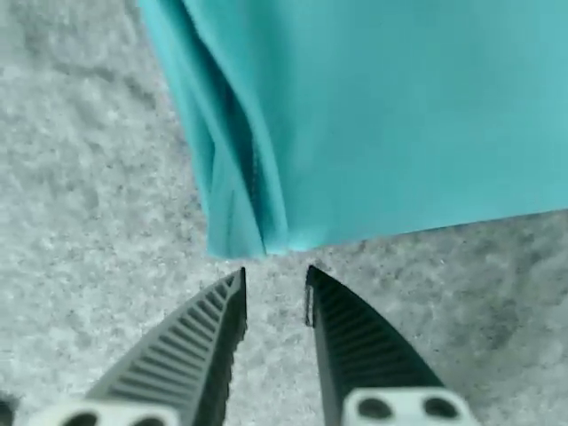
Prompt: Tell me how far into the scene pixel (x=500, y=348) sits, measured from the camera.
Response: ~17.2 cm

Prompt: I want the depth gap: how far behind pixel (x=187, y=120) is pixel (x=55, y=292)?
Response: ~3.0 cm

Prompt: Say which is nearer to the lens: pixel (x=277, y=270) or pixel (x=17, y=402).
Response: Pixel (x=277, y=270)

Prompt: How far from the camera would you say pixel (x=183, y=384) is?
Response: ~8.0 cm

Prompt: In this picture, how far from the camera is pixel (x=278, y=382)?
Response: ~17.0 cm

